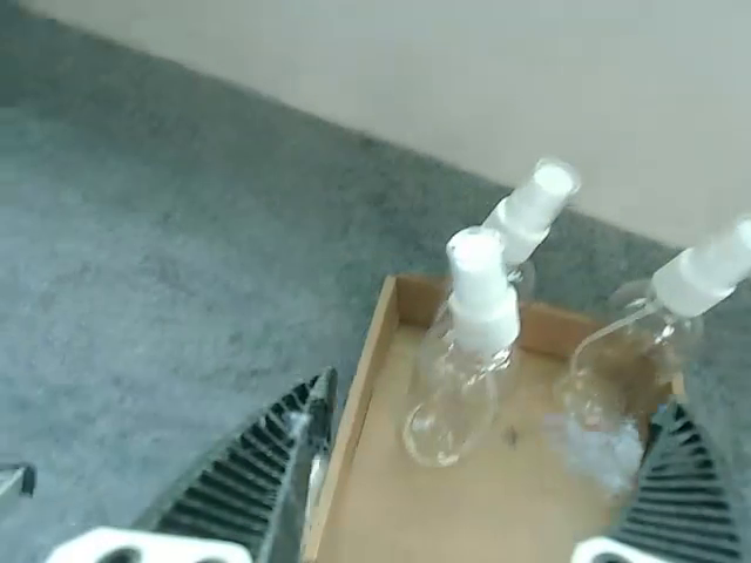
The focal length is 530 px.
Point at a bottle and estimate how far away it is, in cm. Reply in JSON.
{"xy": [525, 214], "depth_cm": 19.2}
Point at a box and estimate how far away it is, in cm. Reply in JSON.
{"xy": [509, 503], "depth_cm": 25.6}
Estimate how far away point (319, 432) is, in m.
0.110
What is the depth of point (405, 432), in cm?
27.4
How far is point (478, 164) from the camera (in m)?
0.399
